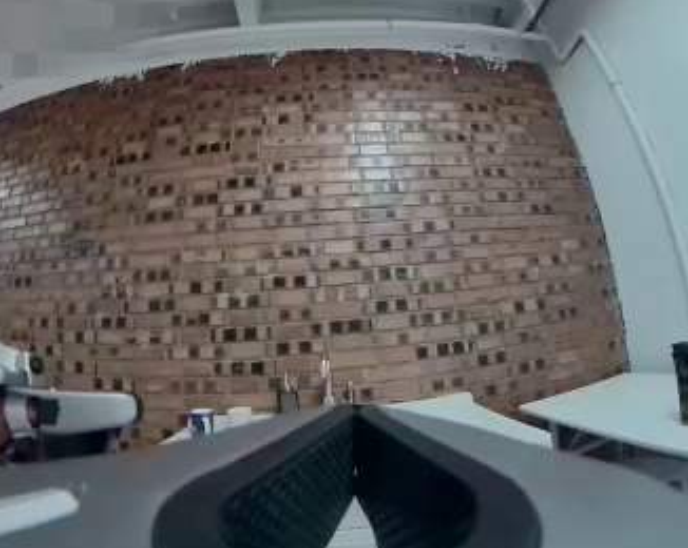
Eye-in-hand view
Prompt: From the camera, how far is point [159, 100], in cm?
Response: 131.9 centimeters

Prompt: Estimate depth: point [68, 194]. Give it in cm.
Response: 122.0 centimeters

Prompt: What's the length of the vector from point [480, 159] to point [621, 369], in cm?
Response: 115.4 centimeters

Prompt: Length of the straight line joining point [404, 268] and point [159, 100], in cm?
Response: 140.4 centimeters

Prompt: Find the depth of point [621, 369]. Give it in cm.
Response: 111.2 centimeters

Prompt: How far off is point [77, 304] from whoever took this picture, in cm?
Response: 112.9 centimeters

